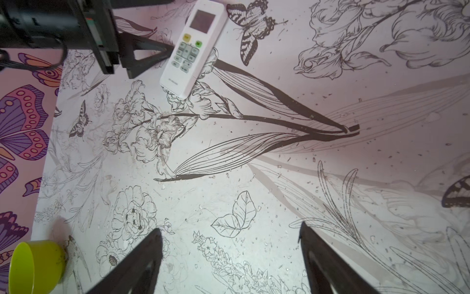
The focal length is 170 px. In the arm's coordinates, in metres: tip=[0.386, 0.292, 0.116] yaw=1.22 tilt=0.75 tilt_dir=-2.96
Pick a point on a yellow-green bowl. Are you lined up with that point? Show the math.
Yellow-green bowl: pixel (38, 258)
Spot straight below the gripper: (268, 205)
Offset right in the image ≈ -0.414 m
Offset up in the image ≈ -0.110 m
Image right, in the arm's axes = (cos(yaw), sin(yaw)) = (cos(1.22), sin(1.22)) = (0.344, 0.939)
Image up, in the arm's axes = (-sin(yaw), cos(yaw)) = (-0.939, 0.344)
Move = offset right * image right + offset up * image up = -0.414 * (0.344, 0.939) + (-0.110) * (-0.939, 0.344) = (-0.039, -0.427) m
Goal = tip + move = (0.386, 0.292) + (-0.039, -0.427) = (0.347, -0.135) m
Length of the move = sqrt((-0.039)^2 + (-0.427)^2) = 0.429 m
Lined up (within 0.02 m)? 0.429 >= 0.02, so no
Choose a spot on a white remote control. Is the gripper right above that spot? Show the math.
White remote control: pixel (208, 17)
Spot straight below the gripper: (268, 205)
Offset right in the image ≈ -0.073 m
Offset up in the image ≈ 0.241 m
Image right, in the arm's axes = (cos(yaw), sin(yaw)) = (cos(1.22), sin(1.22)) = (0.344, 0.939)
Image up, in the arm's axes = (-sin(yaw), cos(yaw)) = (-0.939, 0.344)
Move = offset right * image right + offset up * image up = -0.073 * (0.344, 0.939) + 0.241 * (-0.939, 0.344) = (-0.251, 0.014) m
Goal = tip + move = (0.386, 0.292) + (-0.251, 0.014) = (0.135, 0.306) m
Length of the move = sqrt((-0.251)^2 + 0.014^2) = 0.251 m
Lined up (within 0.02 m)? 0.251 >= 0.02, so no
